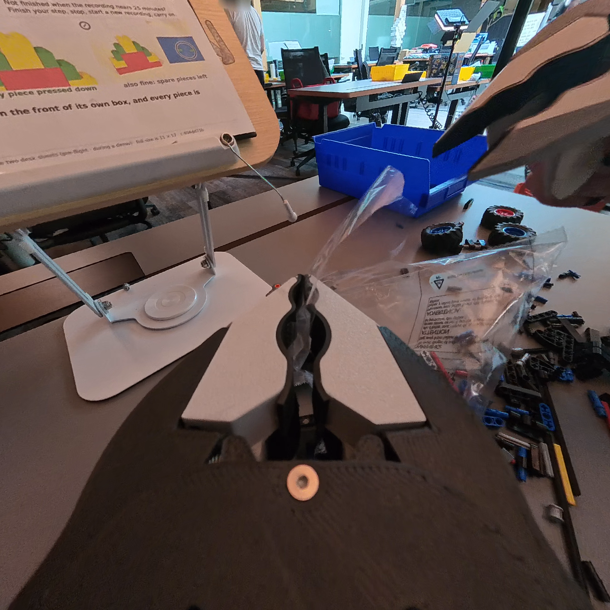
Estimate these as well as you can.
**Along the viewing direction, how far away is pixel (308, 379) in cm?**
24.4

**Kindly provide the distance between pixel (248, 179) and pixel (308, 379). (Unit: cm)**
313.5

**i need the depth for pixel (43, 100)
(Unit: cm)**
17.7

